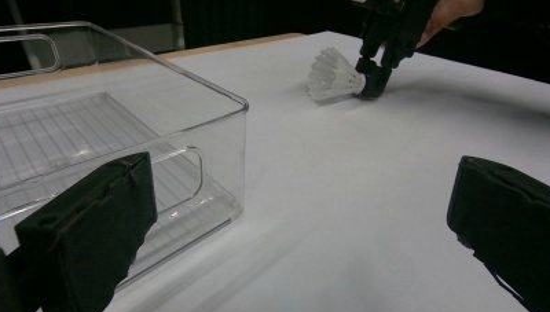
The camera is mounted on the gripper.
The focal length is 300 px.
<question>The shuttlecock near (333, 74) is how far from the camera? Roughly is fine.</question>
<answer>Depth: 36 cm.</answer>
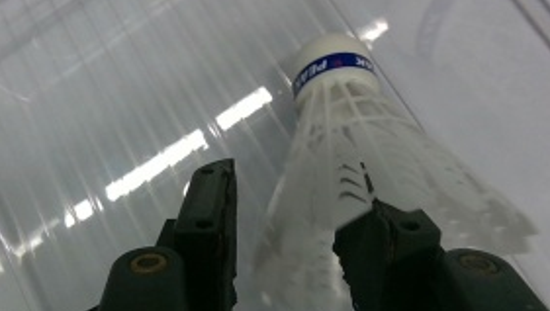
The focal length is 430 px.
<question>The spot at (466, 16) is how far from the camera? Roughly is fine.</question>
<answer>Depth: 16 cm.</answer>
